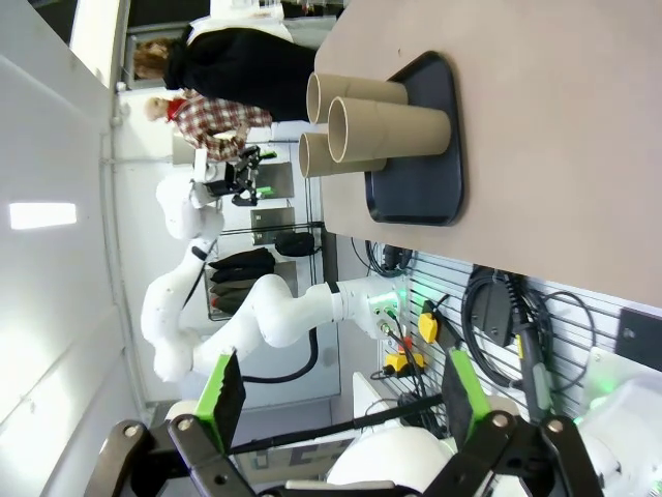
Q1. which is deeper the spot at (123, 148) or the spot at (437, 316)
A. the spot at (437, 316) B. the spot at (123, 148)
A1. B. the spot at (123, 148)

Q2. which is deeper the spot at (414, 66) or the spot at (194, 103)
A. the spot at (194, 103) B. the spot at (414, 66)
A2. A. the spot at (194, 103)

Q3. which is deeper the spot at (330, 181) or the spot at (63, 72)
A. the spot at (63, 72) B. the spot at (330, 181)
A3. A. the spot at (63, 72)

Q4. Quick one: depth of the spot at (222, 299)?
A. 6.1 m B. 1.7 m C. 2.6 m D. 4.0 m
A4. D. 4.0 m

